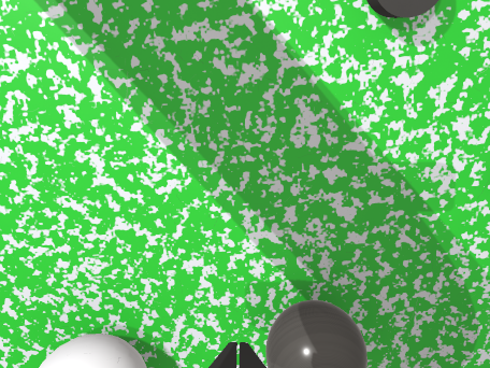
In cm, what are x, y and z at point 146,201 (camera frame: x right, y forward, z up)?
(-5.6, 24.0, -1.0)

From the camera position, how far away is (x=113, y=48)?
209 millimetres

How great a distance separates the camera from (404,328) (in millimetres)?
273

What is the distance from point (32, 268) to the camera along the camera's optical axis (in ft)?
0.836

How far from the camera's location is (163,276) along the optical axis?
0.845 feet

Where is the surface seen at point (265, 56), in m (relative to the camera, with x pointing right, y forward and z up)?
(0.011, 0.211, 0.065)

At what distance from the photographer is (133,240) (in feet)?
0.816

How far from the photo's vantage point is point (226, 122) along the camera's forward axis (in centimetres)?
22.3

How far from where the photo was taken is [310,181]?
23.6 centimetres

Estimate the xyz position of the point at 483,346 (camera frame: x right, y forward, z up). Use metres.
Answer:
(0.154, 0.279, -0.105)

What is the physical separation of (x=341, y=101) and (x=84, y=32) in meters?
0.136

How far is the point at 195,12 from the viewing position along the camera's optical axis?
20.3cm

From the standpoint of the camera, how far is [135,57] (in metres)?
0.211
